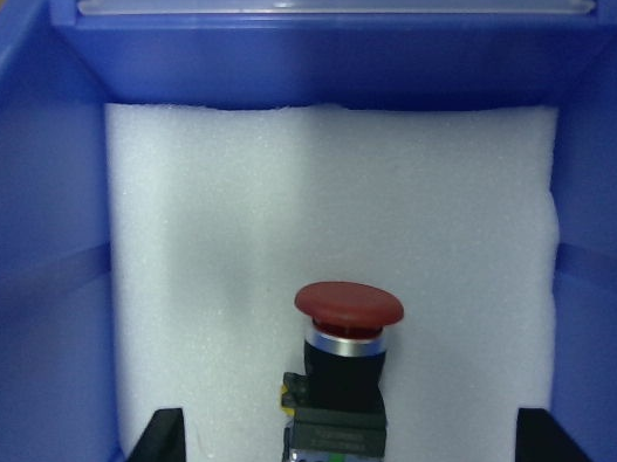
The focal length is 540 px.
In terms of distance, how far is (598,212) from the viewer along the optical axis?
0.184m

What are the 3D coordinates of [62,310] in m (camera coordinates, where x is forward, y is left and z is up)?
(0.182, 0.082, -0.026)

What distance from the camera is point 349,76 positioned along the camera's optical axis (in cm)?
19.4

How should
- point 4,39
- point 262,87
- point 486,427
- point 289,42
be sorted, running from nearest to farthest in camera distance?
point 4,39, point 289,42, point 262,87, point 486,427

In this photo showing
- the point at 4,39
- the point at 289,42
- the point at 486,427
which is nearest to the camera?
the point at 4,39

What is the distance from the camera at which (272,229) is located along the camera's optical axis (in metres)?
0.216

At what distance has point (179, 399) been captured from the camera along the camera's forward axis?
8.80 inches

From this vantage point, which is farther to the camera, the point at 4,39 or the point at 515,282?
the point at 515,282

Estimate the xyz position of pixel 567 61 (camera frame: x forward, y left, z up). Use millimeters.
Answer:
(184, -88, 58)

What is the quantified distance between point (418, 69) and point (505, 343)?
114mm

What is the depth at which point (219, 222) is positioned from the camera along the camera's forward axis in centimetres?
21.5

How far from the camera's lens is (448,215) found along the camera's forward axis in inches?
8.42

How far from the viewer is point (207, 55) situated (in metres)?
0.183

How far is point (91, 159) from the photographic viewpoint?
0.201 meters

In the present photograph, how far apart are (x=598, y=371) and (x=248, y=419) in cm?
13.4

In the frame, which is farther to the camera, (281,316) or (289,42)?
(281,316)

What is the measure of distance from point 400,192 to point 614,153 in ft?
0.243

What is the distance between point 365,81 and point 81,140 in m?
0.103

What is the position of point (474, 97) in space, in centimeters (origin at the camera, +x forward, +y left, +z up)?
(20.3, -6.3, 5.0)

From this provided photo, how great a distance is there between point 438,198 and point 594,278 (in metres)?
0.062

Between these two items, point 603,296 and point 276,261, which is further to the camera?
point 276,261

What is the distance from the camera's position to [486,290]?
0.217 metres

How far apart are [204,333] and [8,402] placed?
0.262 feet
